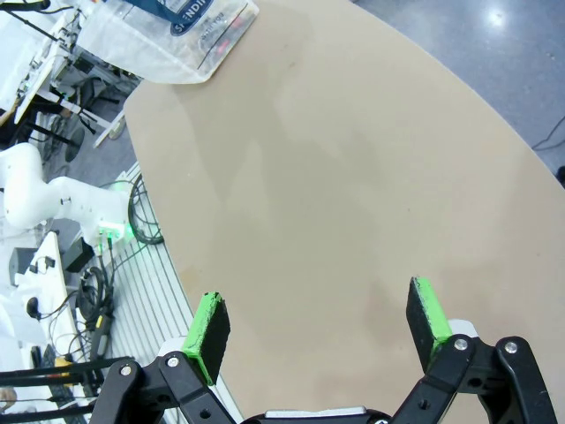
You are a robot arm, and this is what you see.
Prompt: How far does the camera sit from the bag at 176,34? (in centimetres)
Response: 55.8

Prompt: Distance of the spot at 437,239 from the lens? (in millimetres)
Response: 402

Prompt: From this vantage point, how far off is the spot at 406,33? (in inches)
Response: 56.7

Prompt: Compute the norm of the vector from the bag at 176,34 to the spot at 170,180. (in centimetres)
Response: 30.8

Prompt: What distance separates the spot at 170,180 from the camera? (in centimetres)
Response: 64.2

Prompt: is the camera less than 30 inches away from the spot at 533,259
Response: yes

